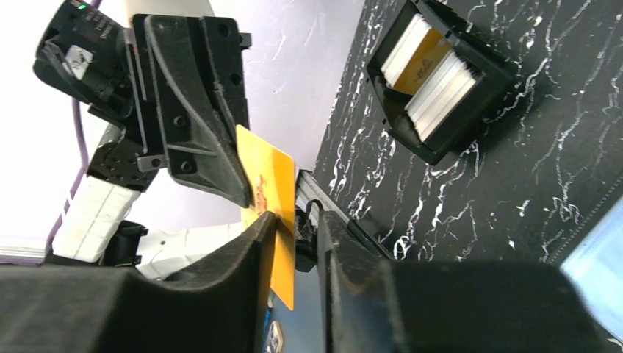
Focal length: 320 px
Identify whichever of point (95, 223) and point (17, 40) lies farther from the camera.
point (17, 40)
Is point (104, 15) nearer than 100 millimetres to the camera or not? Return a boolean.
false
What distance is point (348, 143) from the camera at? [mm] Leave out the unit.
626
Work out how far point (397, 91) is from the camera's viewpoint. [mm] Leave out the unit.
422
How far back from the lens is point (315, 331)? [mm] Leave out the unit.
598
What distance separates point (207, 155) from the camera? [mm] Leave out the unit.
190
How far is point (95, 223) away from point (104, 15)? [mm] Leave out the unit.
238
